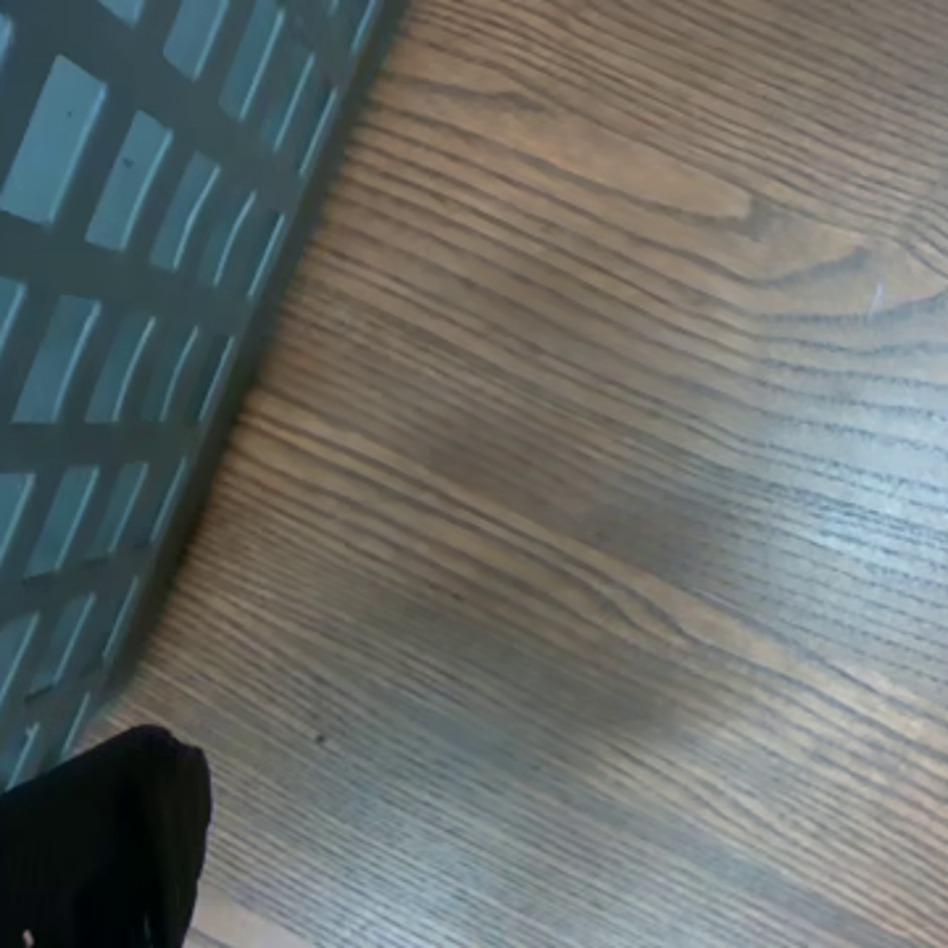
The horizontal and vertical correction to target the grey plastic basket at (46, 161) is 8.9 cm left and 5.8 cm up.
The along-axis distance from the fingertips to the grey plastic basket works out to 7.5 cm.
